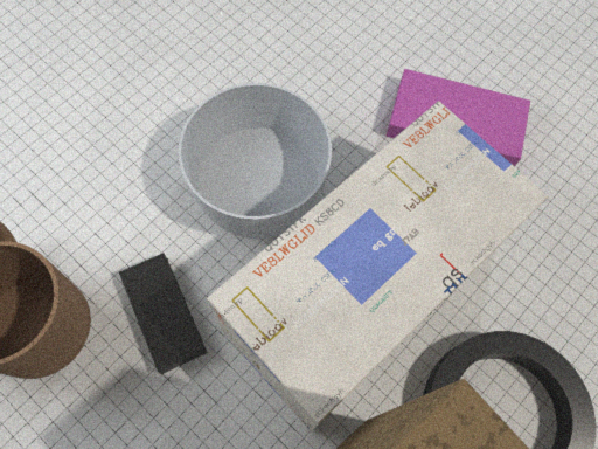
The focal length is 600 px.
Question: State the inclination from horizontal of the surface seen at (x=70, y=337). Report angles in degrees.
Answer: 89

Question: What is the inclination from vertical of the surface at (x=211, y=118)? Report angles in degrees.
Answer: 5

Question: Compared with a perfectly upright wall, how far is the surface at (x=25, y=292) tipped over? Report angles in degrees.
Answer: 90

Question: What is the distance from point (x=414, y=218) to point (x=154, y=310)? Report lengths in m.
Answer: 0.185

